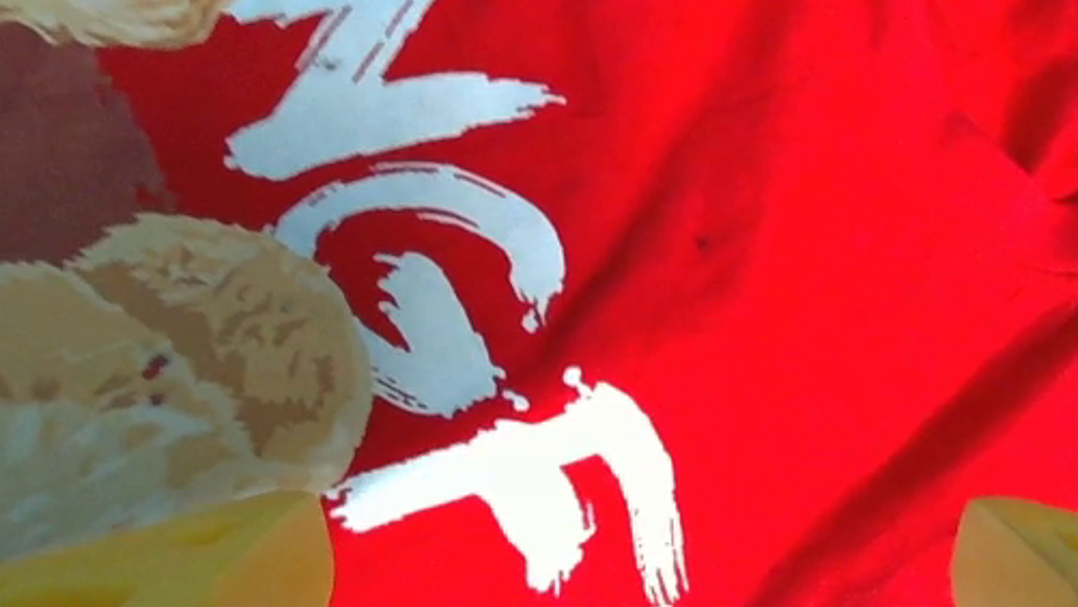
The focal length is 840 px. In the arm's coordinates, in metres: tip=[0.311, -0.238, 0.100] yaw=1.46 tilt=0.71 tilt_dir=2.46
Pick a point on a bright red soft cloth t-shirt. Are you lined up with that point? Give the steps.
Bright red soft cloth t-shirt: pixel (711, 82)
Going straight down, the gripper lands at: (500, 460)
Error right in the picture: about 0.045 m
Error up in the picture: about 0.073 m
Picture right, in the arm's axes = (cos(yaw), sin(yaw)) = (cos(1.46), sin(1.46)) = (0.111, 0.994)
Picture up, in the arm's axes = (-sin(yaw), cos(yaw)) = (-0.994, 0.111)
Move = error right * picture right + error up * picture up = 0.045 * (0.111, 0.994) + 0.073 * (-0.994, 0.111) = (-0.068, 0.053) m
Goal = tip + move = (0.311, -0.238) + (-0.068, 0.053) = (0.243, -0.185) m
Distance to move = sqrt((-0.068)^2 + 0.053^2) = 0.086 m
Lined up (within 0.02 m)? 0.086 >= 0.02, so no
